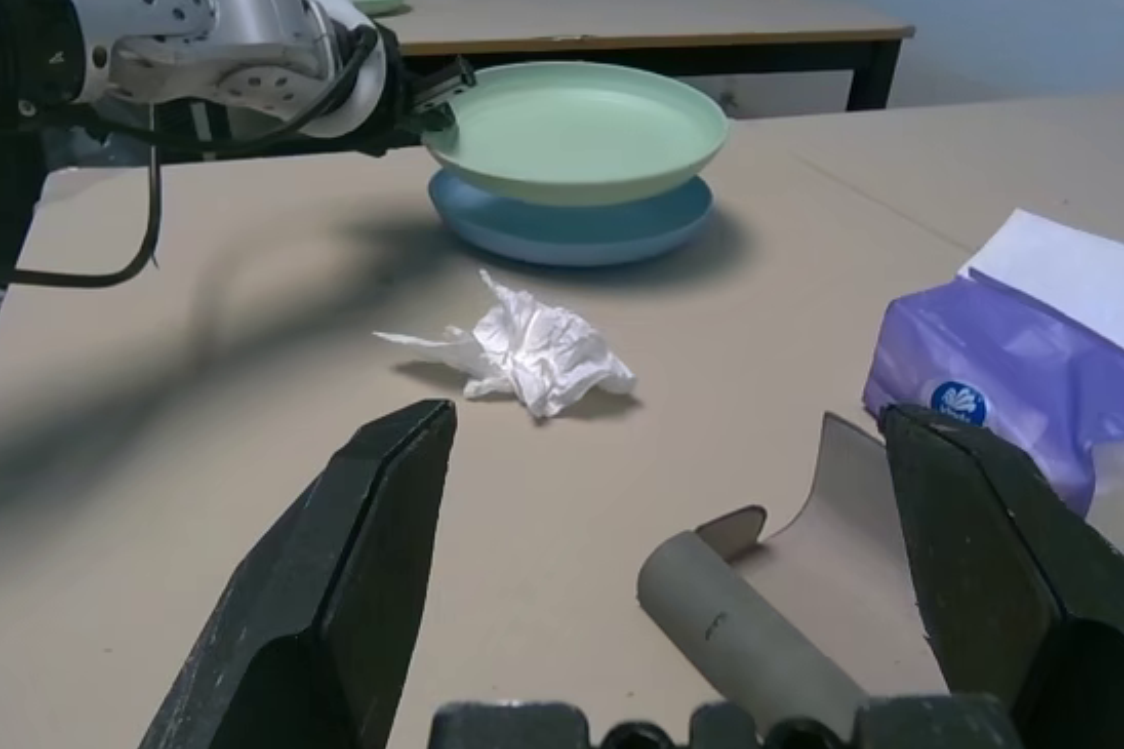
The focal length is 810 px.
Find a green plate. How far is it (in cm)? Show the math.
Position in the image: (546, 134)
Opposite edges: (439, 133), (727, 133)
Apparent span = 727 − 439 = 288 px
Actual span ≈ 17.6 cm
Distance = focal length × actual span / apparent span = 810 × 17.6 / 288 = 49.5 cm
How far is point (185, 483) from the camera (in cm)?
30.3
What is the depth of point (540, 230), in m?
0.475
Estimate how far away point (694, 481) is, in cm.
32.7
